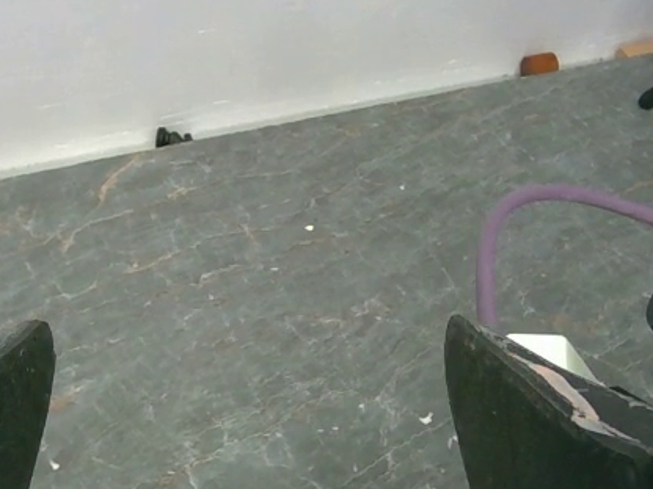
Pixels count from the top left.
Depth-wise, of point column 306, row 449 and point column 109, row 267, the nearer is point column 306, row 449.
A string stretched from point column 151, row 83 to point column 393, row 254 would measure 11.8 inches.
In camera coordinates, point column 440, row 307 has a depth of 21.8 inches.
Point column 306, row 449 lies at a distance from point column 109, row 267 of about 9.5 inches.
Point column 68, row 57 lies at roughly 24.5 inches from the camera.
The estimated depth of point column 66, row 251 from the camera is 23.4 inches.
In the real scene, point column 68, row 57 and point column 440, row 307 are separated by 16.2 inches, point to point.
